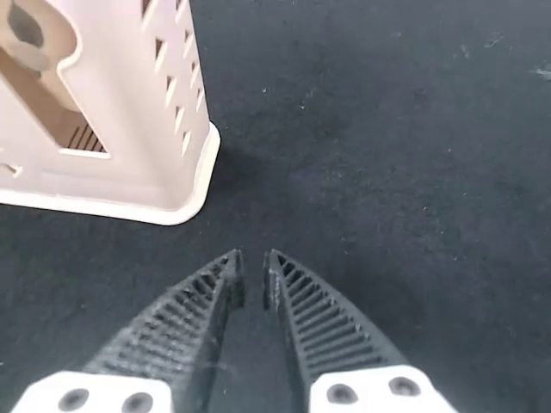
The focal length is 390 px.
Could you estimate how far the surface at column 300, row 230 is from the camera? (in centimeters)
Approximately 20.1 centimeters.
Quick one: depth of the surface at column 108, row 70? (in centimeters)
Depth: 12.1 centimeters.
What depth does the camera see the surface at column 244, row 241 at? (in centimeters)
I'd estimate 19.9 centimeters.
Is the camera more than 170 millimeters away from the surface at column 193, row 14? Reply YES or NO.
YES
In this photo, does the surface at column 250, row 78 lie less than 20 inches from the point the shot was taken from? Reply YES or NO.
YES
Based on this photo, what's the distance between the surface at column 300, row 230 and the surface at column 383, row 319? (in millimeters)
About 58 millimeters.
